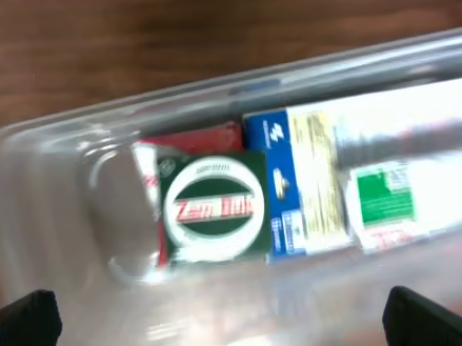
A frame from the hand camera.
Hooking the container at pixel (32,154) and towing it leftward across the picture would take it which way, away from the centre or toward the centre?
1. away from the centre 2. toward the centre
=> 1
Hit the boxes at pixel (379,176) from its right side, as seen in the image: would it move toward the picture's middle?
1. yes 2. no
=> 1
